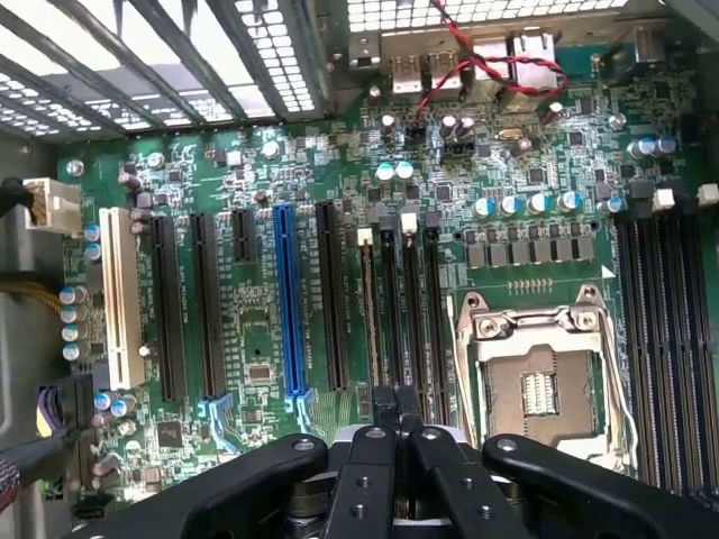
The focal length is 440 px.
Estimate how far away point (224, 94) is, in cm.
18.5
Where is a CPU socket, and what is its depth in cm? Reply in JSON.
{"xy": [538, 387], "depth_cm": 21.1}
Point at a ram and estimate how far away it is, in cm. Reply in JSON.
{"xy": [369, 303], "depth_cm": 21.4}
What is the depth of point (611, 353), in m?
0.206
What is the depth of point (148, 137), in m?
0.221
